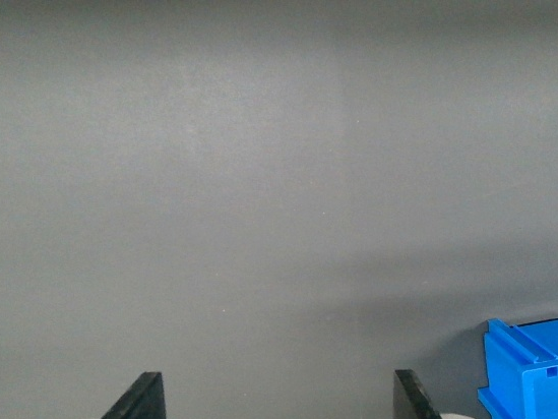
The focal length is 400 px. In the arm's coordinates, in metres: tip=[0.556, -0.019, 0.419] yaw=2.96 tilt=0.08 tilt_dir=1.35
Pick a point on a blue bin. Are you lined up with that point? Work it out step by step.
Blue bin: at (556, 371)
Where the gripper would land: (299, 242)
Error right in the image ≈ 0.308 m
Error up in the image ≈ -0.141 m
Image right, in the arm's axes = (cos(yaw), sin(yaw)) = (cos(2.96), sin(2.96)) = (-0.984, 0.181)
Image up, in the arm's axes = (-sin(yaw), cos(yaw)) = (-0.181, -0.984)
Move = error right × image right + error up × image up = 0.308 × (-0.984, 0.181) + (-0.141) × (-0.181, -0.984) = (-0.278, 0.194) m
Goal = tip + move = (0.556, -0.019) + (-0.278, 0.194) = (0.278, 0.175) m
Length of the move = √((-0.278)² + 0.194²) = 0.339 m
Lined up (within 0.02 m)? 0.339 ≥ 0.02, so no
